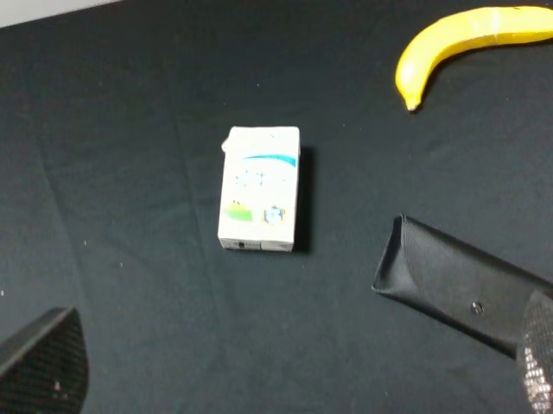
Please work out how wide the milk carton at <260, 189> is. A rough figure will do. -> ~0.07m.
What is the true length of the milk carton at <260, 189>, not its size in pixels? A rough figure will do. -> ~0.11m.
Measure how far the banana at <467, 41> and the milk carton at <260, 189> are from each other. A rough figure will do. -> ~0.26m.
